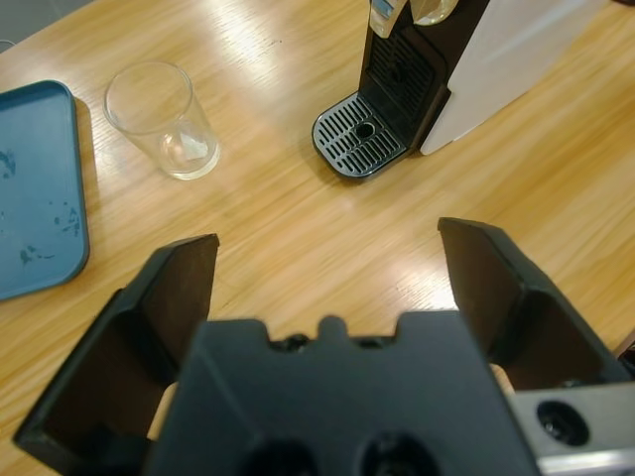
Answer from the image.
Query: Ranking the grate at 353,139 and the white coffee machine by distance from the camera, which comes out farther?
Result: The grate.
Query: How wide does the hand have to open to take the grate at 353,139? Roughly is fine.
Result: 3 inches.
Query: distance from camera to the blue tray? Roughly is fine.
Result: 12 inches.
